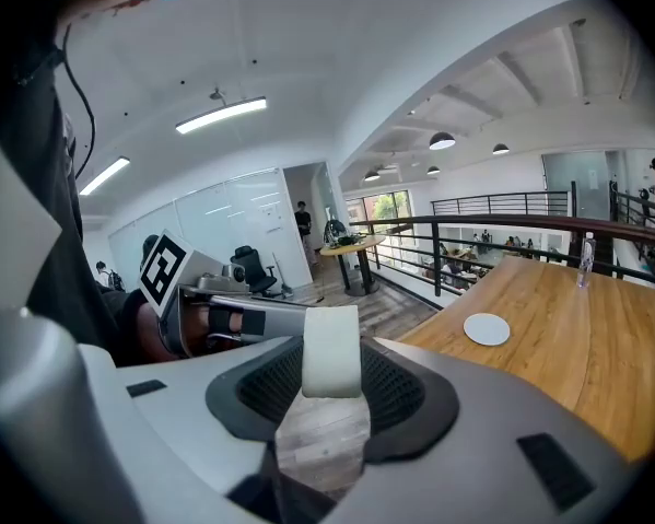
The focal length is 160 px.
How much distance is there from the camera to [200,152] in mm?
2242

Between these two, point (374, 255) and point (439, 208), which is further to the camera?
point (439, 208)

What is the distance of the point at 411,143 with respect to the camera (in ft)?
14.711

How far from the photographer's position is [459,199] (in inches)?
211.22

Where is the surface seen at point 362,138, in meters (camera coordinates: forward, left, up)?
(1.942, -0.474, 1.711)

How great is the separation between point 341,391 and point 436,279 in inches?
74.67

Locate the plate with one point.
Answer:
(488, 330)

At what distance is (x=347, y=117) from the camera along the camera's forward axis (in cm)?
208.1

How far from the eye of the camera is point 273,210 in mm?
2944

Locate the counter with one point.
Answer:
(577, 345)

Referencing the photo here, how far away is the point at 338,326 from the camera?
0.104m

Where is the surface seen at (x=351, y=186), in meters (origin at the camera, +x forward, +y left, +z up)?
(5.496, -0.840, 2.667)

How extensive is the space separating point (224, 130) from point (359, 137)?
236.8 cm

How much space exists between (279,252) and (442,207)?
7151 mm

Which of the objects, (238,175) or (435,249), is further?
(238,175)

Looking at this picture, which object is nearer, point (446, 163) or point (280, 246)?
point (280, 246)

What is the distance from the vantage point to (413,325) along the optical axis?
1475 mm

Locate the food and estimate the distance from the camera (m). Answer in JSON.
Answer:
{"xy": [332, 351], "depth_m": 0.098}

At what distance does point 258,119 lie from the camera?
7.422 feet

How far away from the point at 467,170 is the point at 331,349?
778.5 cm
